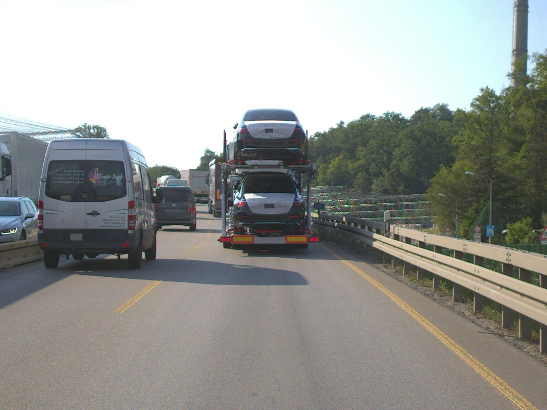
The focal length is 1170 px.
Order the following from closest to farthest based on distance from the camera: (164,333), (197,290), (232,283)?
(164,333) → (197,290) → (232,283)

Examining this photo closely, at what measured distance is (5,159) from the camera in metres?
44.6

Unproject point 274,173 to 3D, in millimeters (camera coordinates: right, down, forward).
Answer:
(16, -886, 32838)

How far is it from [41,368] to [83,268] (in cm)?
1355

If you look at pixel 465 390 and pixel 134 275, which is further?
pixel 134 275

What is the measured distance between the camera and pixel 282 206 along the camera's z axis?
2927 centimetres

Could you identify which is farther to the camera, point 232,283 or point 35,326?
point 232,283

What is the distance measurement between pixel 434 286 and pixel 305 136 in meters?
10.1

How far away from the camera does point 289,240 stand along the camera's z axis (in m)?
29.5

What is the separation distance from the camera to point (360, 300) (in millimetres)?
16743

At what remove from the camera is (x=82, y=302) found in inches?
642

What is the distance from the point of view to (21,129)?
1826 inches

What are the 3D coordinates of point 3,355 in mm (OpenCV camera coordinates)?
(-2540, 1412, 11064)

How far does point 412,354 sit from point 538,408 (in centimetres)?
287

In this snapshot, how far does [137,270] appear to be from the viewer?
22978mm

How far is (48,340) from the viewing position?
479 inches

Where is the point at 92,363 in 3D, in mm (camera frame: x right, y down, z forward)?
(-1600, 1394, 10372)

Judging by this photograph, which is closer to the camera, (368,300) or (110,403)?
(110,403)

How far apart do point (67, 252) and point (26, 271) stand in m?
1.20

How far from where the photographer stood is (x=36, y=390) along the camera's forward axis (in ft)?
29.6

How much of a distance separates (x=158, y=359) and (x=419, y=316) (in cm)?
474

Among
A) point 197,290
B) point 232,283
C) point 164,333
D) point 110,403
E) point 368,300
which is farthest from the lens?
point 232,283

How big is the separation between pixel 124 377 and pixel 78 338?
8.64ft
